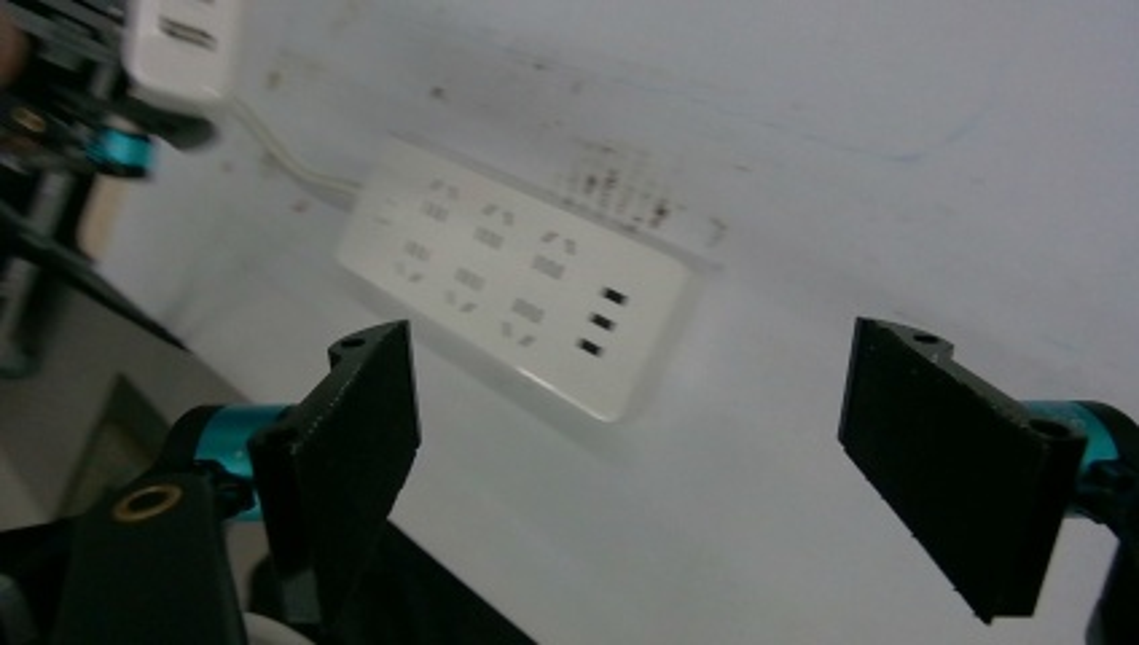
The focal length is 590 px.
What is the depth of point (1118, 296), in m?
0.23
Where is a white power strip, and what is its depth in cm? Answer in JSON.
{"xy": [562, 296], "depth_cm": 29.9}
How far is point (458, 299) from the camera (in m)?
0.33
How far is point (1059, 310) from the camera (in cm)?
23.5
